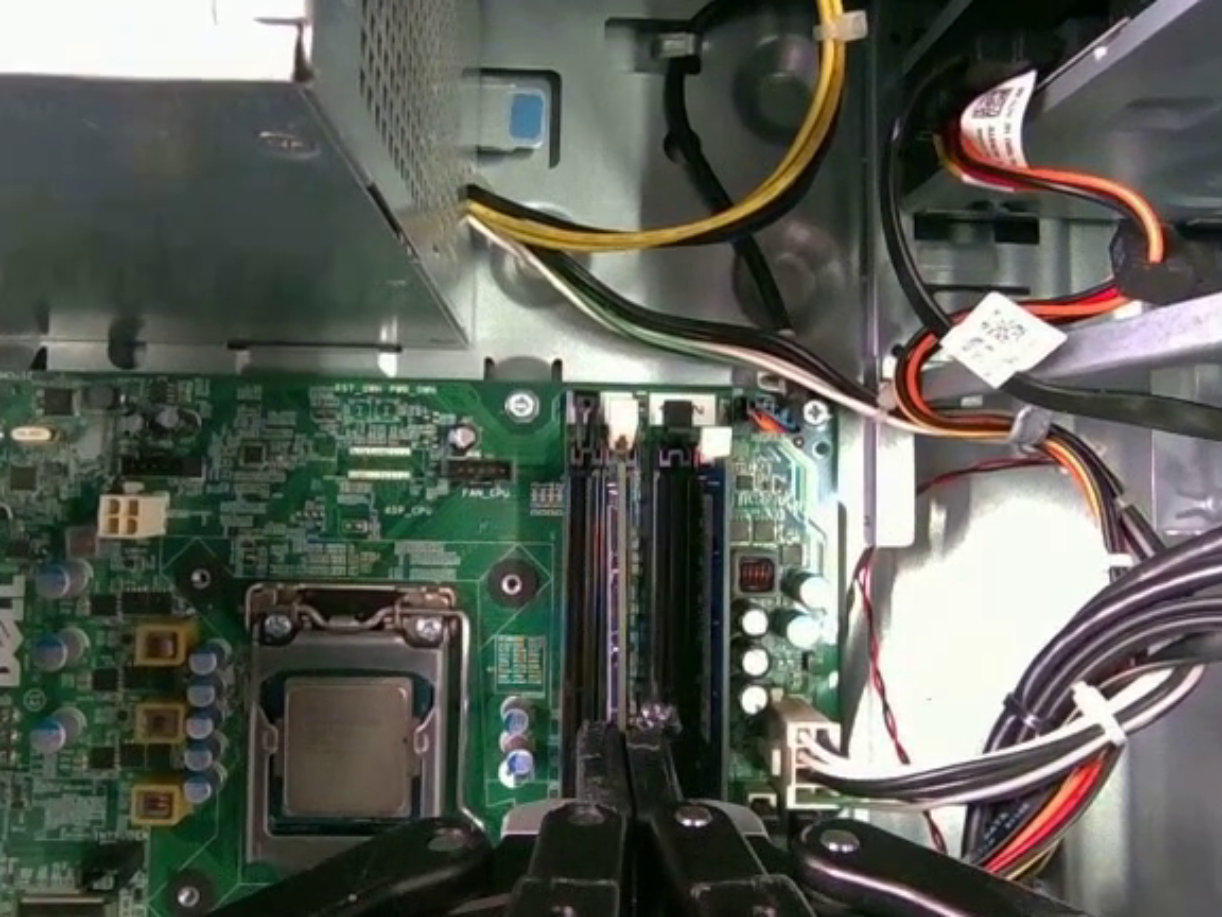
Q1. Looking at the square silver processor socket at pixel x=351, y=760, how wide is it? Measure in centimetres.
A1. 3.0

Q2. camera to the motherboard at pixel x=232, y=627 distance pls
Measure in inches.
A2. 7.9

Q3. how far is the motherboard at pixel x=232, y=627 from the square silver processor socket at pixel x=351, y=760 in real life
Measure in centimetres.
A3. 4.3

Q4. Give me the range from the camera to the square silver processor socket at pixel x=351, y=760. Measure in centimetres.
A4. 19.6

